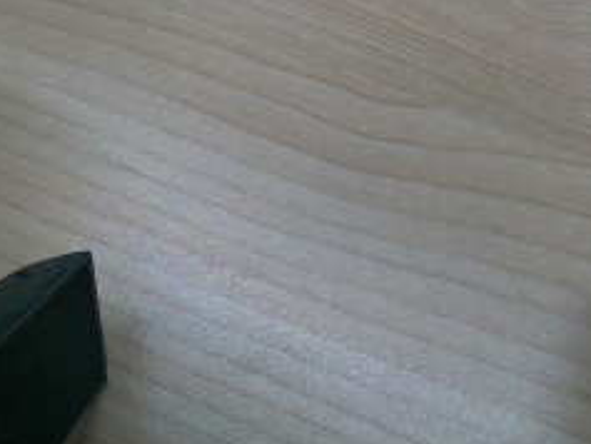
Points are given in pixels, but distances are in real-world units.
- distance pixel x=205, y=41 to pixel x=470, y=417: 10.2 cm
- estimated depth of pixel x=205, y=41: 13.2 cm
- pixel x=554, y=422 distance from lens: 9.3 cm
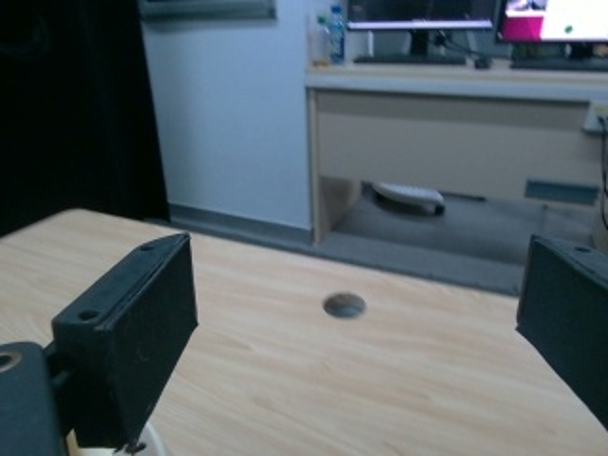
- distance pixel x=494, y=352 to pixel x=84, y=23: 162.1 cm
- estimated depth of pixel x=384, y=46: 197.3 cm
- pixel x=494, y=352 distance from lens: 39.3 cm
